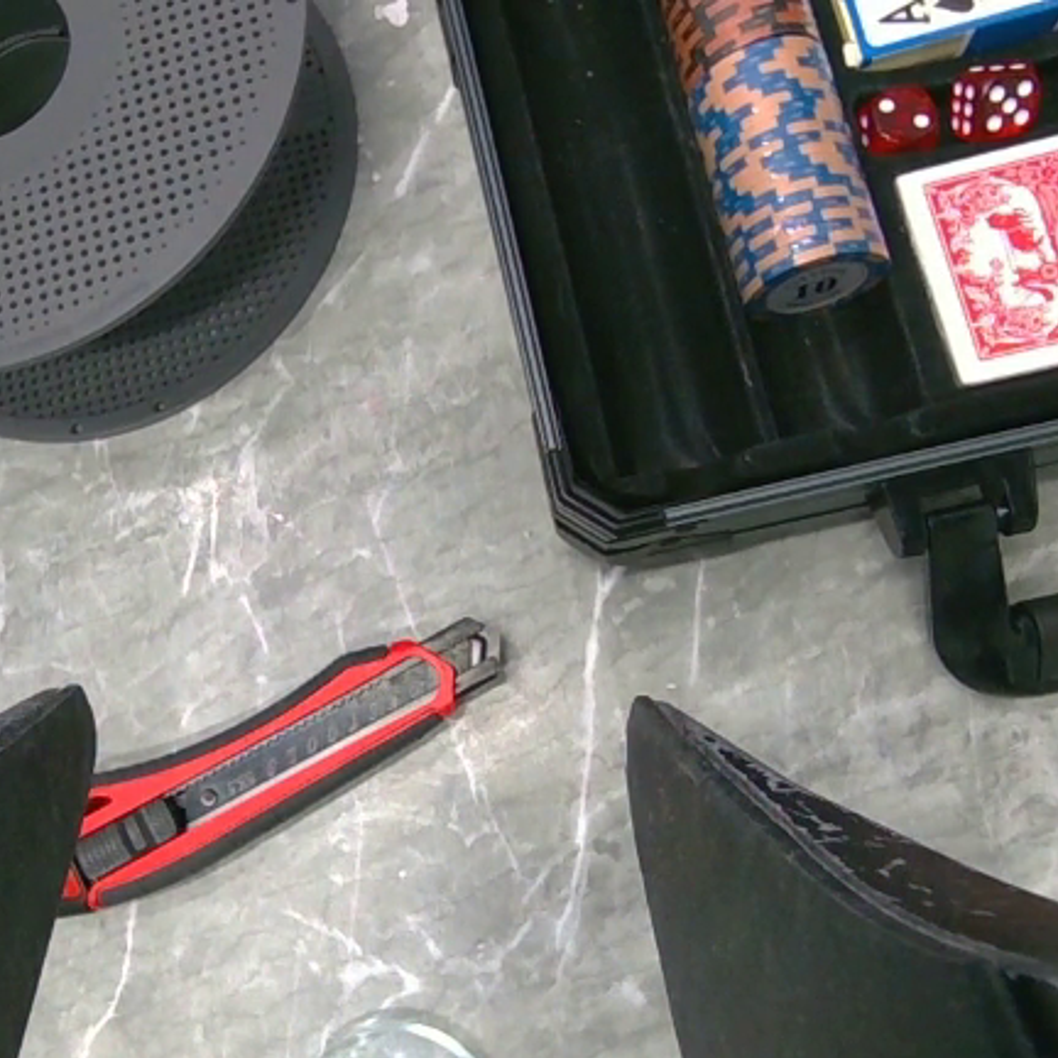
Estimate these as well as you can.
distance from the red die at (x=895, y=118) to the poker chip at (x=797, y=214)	55 millimetres.
